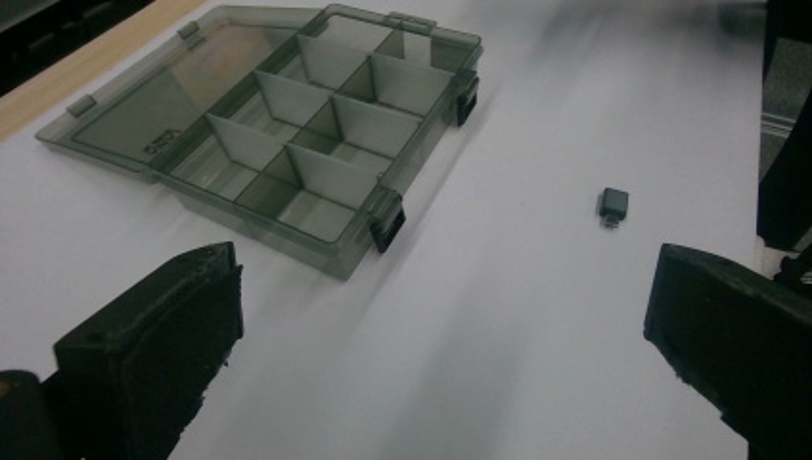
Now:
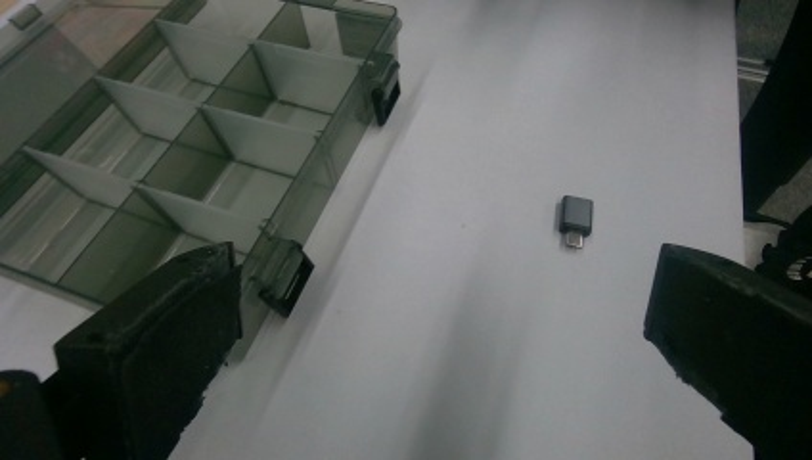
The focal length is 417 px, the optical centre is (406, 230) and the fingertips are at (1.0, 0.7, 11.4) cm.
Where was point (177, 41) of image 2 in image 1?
[308, 50]
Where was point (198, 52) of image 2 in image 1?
[322, 60]
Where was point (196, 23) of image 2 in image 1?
[319, 40]
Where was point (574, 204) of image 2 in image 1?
[613, 195]
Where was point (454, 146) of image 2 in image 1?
[517, 146]
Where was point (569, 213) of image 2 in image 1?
[609, 201]
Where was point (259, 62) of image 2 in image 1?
[371, 70]
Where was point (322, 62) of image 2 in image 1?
[422, 72]
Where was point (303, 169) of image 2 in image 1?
[408, 144]
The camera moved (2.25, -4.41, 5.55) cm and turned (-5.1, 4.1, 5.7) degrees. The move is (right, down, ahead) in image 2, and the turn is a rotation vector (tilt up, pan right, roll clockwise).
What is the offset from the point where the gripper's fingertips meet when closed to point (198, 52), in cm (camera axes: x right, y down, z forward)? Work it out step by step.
In image 1: (322, 60)
Lens distortion: small
With the camera's turn undone = (322, 60) rotated by (5.1, -4.1, -5.7) degrees = (267, 23)
Parallax in x = 267 − 198 = 69 px
Pixels from centre = 267 − 406 = -139 px
Depth = (focal length × move right − pixels from centre × move ahead) ÷ parallax = (417 × 2.25 − (-139) × 5.55) ÷ 69 = (938.25 − (-771.45)) ÷ 69 = 1709.7 ÷ 69 = 24.8 cm
Right of the camera ≈ -12.5 cm
Down from the camera ≈ -10.7 cm
Offset = (right, down, depth) − fingertips = (-12.5, -10.7, 24.8) − (1.0, 0.7, 11.4) = (-13.5, -11.4, 13.4) cm
Between the fingers? no
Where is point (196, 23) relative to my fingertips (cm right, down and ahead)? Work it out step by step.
In image 1: (319, 40)
Lens distortion: small
With the camera's turn undone = (319, 40) rotated by (5.1, -4.1, -5.7) degrees = (261, 1)
Parallax in x = 261 − 196 = 65 px
Pixels from centre = 261 − 406 = -145 px
Depth = (focal length × move right − pixels from centre × move ahead) ÷ parallax = (417 × 2.25 − (-145) × 5.55) ÷ 65 = (938.25 − (-804.75)) ÷ 65 = 1743 ÷ 65 = 26.8 cm
Right of the camera = (x − centre x) × depth ÷ focal length = (196 − 406) × 26.8 ÷ 417 = -13.5 cm
Down from the camera = (y − centre y) × depth ÷ focal length = (23 − 230) × 26.8 ÷ 417 = -13.3 cm
Offset = (right, down, depth) − fingertips = (-13.5, -13.3, 26.8) − (1.0, 0.7, 11.4) = (-14.5, -14.0, 15.4) cm
Between the fingers? no
